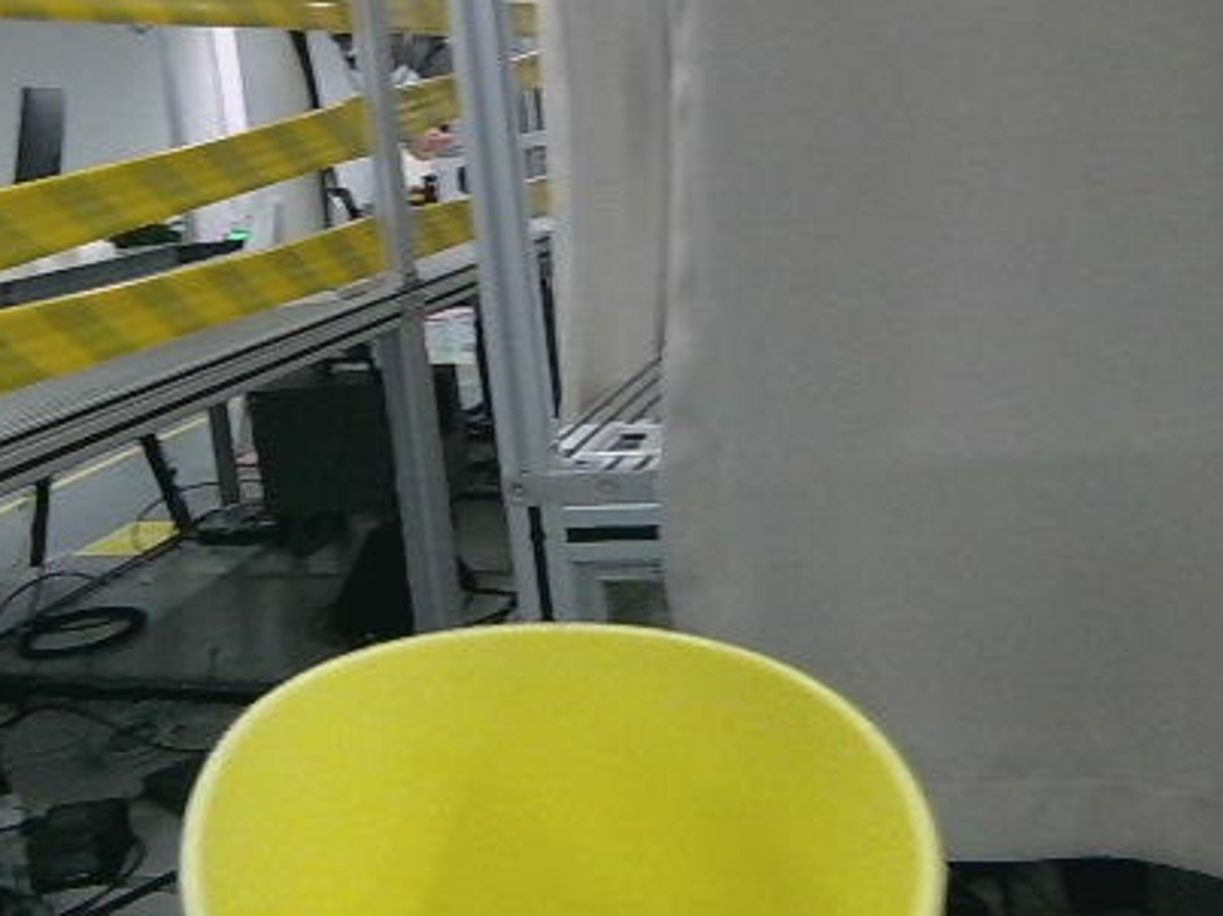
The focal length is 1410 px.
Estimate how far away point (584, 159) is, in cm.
108.2
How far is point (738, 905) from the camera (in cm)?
15.2
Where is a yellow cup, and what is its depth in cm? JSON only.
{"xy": [757, 817], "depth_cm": 15.2}
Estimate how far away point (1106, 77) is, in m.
0.76
